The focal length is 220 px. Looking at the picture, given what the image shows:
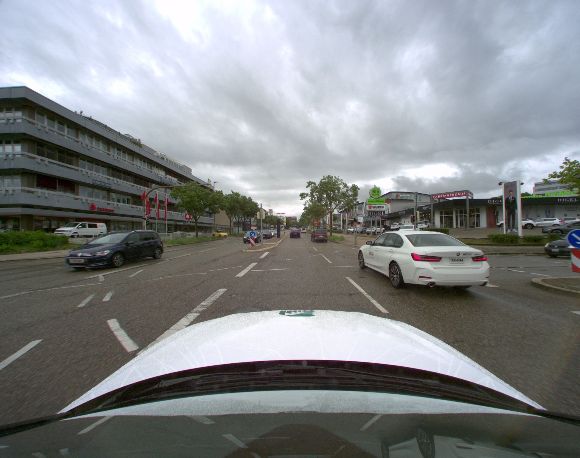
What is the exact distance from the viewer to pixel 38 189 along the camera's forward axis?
24.9 m

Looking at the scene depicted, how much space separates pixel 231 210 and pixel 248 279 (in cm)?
4827

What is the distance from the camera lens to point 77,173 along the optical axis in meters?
29.4

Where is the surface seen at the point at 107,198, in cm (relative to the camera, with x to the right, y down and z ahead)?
(-3035, -479, 3535)

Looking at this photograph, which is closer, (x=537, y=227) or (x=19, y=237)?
(x=19, y=237)

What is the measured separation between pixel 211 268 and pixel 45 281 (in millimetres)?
5027

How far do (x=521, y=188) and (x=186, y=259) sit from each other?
27.8m

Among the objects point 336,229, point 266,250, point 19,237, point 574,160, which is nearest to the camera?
point 266,250

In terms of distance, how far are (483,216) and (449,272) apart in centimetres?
4186

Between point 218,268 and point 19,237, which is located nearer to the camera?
point 218,268

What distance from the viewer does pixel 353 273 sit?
7299mm

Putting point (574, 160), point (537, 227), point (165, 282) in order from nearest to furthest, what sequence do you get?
point (165, 282) < point (574, 160) < point (537, 227)

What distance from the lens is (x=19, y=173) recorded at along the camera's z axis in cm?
2509

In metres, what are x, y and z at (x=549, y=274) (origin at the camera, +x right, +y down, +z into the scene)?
(7.87, 1.43, 6.69)

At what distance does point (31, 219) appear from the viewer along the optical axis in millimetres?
25295

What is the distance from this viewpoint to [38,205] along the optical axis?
25993mm

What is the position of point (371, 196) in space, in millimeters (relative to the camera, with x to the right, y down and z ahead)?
(13125, -5155, 36621)

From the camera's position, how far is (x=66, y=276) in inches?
312

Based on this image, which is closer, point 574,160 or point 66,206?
point 574,160

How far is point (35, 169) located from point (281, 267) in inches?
1338

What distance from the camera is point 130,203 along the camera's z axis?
40.1 metres

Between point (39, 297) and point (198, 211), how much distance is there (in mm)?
29103

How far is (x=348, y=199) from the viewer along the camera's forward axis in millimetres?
30620
